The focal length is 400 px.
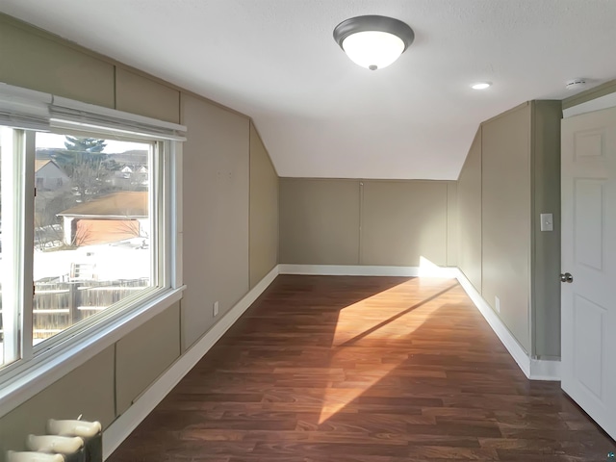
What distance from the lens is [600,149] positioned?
2295mm

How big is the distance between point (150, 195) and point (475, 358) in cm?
281

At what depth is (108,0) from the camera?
1.51 metres

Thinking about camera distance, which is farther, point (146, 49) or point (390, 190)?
point (390, 190)

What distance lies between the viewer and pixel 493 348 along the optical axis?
3.44m

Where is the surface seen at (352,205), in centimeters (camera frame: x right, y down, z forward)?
(70, -40, 629)

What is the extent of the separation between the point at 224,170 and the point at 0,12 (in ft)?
7.35

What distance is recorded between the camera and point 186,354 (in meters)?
3.00

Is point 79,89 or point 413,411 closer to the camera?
point 79,89

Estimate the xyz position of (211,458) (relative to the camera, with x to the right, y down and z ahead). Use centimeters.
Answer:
(-50, 118, 206)

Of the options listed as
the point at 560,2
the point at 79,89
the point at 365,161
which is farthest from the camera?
the point at 365,161

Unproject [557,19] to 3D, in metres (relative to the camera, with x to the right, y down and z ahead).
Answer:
(1.01, -0.86, 1.62)

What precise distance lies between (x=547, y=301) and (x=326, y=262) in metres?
3.76

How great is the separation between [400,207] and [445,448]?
444 cm

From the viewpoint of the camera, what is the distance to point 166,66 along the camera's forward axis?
7.65 feet

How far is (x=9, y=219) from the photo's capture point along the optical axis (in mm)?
1639

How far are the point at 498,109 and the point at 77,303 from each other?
11.4ft

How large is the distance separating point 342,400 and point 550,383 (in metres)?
1.51

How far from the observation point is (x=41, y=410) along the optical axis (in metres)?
1.68

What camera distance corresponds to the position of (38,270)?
1.80 m

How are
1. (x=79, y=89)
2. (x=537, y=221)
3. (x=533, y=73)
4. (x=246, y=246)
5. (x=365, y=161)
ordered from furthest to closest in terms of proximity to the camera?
(x=365, y=161)
(x=246, y=246)
(x=537, y=221)
(x=533, y=73)
(x=79, y=89)

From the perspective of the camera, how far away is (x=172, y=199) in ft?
9.13

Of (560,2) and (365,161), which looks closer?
(560,2)
